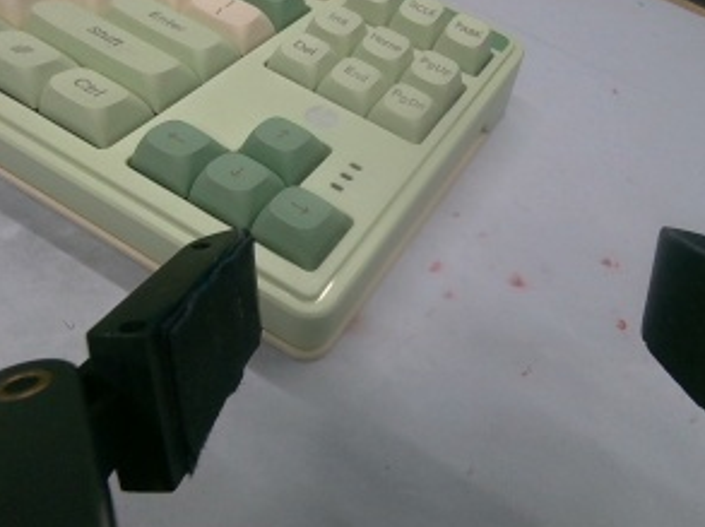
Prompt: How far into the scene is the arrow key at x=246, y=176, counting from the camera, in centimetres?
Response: 13.1 cm

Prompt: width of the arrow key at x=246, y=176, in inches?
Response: 0.7 in

